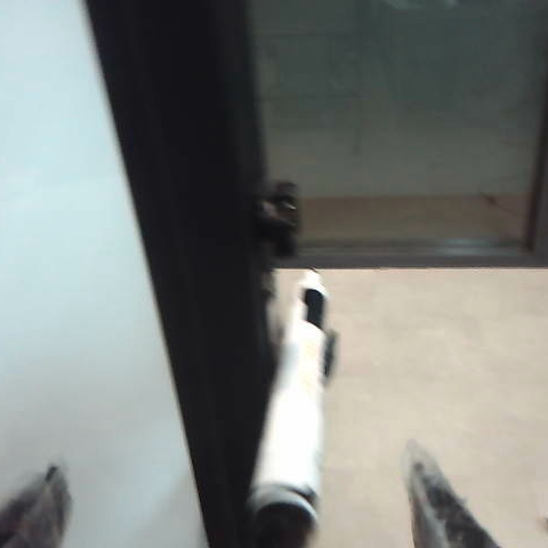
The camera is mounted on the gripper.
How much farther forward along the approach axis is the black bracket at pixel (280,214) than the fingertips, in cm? 6.7
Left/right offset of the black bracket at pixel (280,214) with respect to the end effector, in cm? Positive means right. 0.6
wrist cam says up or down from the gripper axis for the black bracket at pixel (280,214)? up
